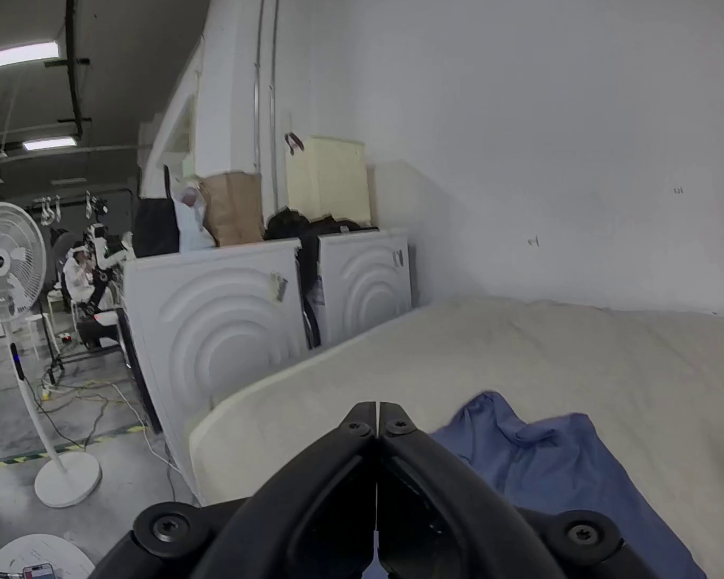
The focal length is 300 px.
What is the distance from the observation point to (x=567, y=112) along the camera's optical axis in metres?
0.902

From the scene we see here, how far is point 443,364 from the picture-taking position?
70.5 centimetres

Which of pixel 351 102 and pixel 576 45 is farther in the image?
pixel 351 102

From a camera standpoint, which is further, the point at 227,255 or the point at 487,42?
the point at 487,42

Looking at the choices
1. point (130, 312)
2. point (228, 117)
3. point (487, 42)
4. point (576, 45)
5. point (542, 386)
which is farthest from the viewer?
point (228, 117)

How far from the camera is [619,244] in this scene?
0.883m

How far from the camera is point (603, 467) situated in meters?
0.286

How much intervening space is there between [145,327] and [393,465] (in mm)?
818

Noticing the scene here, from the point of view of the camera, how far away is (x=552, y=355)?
0.641 m

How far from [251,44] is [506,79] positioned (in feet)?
5.656

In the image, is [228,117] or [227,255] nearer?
[227,255]

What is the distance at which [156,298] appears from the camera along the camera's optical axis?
0.682 metres

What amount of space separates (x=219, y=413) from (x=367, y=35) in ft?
7.030

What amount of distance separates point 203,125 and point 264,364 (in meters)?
2.089

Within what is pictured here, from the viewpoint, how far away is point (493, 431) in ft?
1.408

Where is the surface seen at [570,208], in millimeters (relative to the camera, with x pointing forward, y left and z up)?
(1005, -845, 322)

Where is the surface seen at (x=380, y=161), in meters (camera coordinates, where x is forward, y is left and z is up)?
(1.658, -0.101, 0.746)

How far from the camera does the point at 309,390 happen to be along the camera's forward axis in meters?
0.658

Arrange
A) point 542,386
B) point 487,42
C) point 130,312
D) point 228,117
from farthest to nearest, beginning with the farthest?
1. point 228,117
2. point 487,42
3. point 130,312
4. point 542,386

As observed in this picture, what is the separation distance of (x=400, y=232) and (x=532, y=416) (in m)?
1.095

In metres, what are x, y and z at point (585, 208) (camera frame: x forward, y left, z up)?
(0.957, -0.891, 0.312)

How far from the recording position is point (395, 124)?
1.525 metres

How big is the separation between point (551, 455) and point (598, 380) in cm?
28.0
